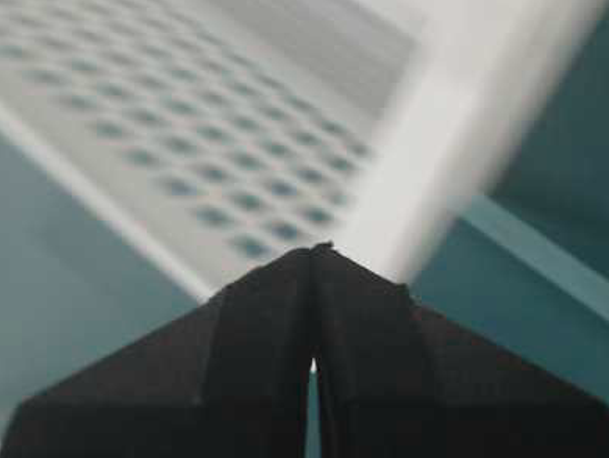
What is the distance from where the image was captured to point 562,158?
0.36m

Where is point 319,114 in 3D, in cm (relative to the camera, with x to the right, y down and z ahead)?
(0.5, -4.2, 37.6)

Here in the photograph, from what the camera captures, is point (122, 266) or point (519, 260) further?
point (122, 266)

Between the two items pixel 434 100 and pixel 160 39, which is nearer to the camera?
pixel 434 100

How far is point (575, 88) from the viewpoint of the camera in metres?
0.35

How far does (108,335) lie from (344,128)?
0.20 meters

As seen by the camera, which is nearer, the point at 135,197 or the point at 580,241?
the point at 135,197

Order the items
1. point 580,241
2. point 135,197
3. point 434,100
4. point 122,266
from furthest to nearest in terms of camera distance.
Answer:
point 122,266 > point 580,241 > point 135,197 > point 434,100

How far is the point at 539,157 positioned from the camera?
367 millimetres

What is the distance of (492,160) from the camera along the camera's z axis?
376 mm

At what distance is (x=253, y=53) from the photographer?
1.296 ft

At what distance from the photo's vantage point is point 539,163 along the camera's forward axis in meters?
0.37

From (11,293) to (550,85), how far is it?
32.8 centimetres

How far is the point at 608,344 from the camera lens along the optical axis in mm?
366

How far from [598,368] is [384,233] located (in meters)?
0.16

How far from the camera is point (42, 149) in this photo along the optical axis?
0.30 m

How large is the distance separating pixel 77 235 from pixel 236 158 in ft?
0.66

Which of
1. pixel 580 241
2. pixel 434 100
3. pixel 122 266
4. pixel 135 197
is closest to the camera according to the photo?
pixel 434 100

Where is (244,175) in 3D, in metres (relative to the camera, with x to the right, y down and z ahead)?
(-0.019, -0.017, 0.328)

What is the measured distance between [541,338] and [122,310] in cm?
21.8

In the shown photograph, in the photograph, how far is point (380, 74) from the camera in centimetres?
38.2

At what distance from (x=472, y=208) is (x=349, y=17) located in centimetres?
8.6

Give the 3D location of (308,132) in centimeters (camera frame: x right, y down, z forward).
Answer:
(0.1, -3.5, 36.3)
